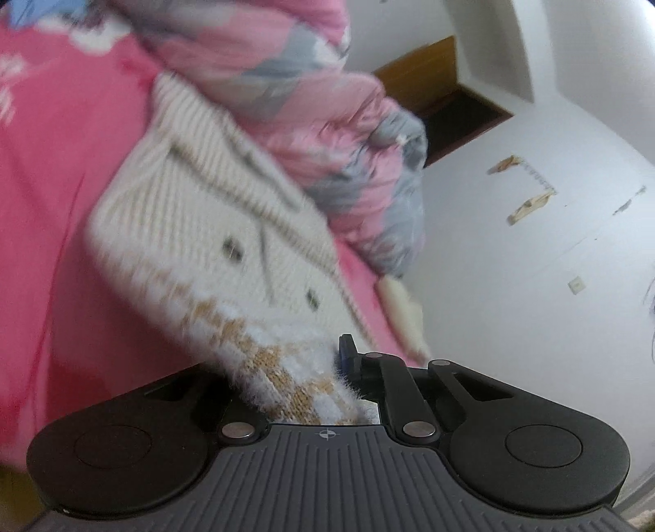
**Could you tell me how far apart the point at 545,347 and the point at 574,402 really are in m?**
0.36 m.

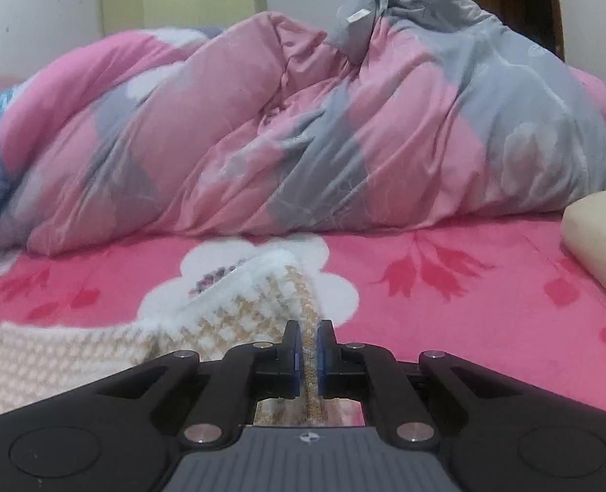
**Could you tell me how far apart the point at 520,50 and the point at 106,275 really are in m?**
0.76 m.

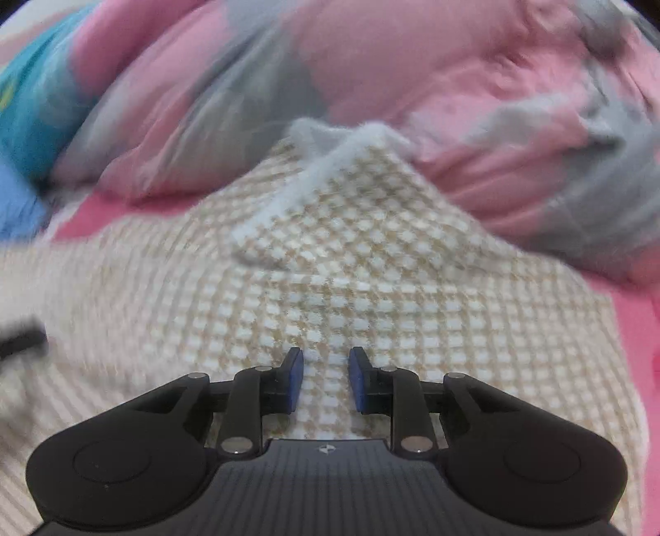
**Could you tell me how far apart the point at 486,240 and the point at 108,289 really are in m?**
0.27 m.

